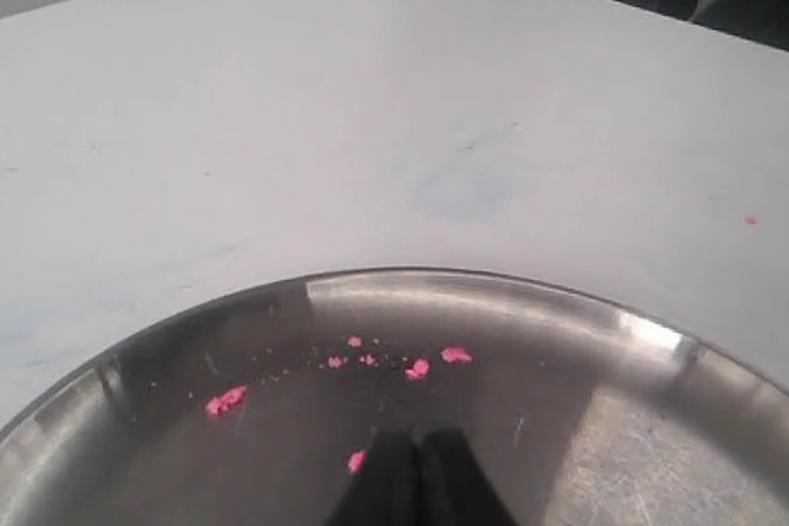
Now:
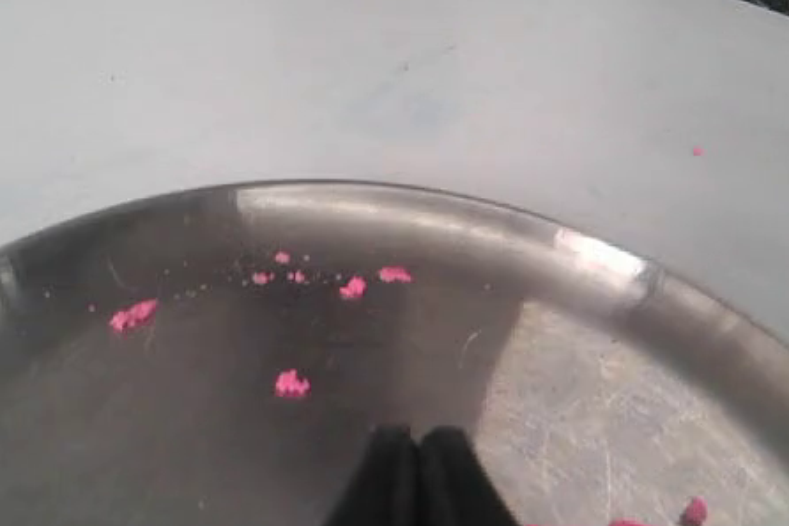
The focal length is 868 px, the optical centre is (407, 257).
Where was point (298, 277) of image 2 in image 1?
[368, 360]
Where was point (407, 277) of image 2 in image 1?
[467, 357]
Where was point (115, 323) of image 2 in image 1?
[211, 408]
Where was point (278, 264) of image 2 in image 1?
[351, 348]
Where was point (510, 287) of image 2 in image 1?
[561, 365]
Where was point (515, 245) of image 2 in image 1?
[561, 323]
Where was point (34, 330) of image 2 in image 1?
[142, 418]
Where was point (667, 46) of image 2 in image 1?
[725, 112]
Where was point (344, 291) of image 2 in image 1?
[410, 372]
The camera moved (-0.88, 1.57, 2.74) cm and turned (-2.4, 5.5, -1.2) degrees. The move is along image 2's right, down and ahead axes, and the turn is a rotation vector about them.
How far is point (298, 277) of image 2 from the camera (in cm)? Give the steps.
Match in image 1: (368, 360)
Lens distortion: small
Corrected for the turn = (368, 360) rotated by (2.4, -5.5, 1.2) degrees = (282, 322)
Shift in y = 322 − 277 = 45 px
Pixels from centre = 322 − 257 = 65 px
Depth = (focal length × move down − pixels from centre × move ahead) / shift = (868 × 1.57 − 65 × 2.74) / 45 = (1362.76 − 178.1) / 45 = 1184.66 / 45 = 26.3 cm
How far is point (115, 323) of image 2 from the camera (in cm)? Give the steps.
Match in image 1: (211, 408)
Lens distortion: small
Corrected for the turn = (211, 408) rotated by (2.4, -5.5, 1.2) degrees = (120, 369)
Shift in y = 369 − 323 = 46 px
Pixels from centre = 369 − 257 = 112 px
Depth = (focal length × move down − pixels from centre × move ahead) / shift = (868 × 1.57 − 112 × 2.74) / 46 = (1362.76 − 306.88) / 46 = 1055.88 / 46 = 23.0 cm
